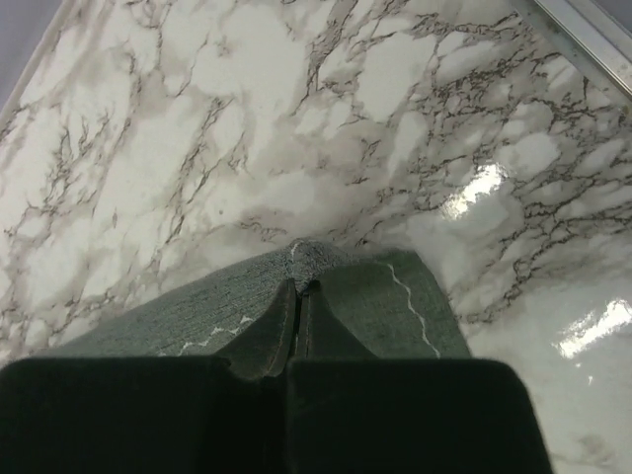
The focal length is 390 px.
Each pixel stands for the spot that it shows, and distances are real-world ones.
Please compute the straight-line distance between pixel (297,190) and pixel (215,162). 7.4cm.
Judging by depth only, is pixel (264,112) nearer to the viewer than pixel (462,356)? No.
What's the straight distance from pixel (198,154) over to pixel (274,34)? 10.6cm.
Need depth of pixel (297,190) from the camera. 27.4cm.
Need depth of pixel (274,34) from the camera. 27.4cm.
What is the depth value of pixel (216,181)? 30.1cm.
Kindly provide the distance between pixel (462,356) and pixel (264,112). 21.2cm.
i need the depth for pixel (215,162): 30.0cm.
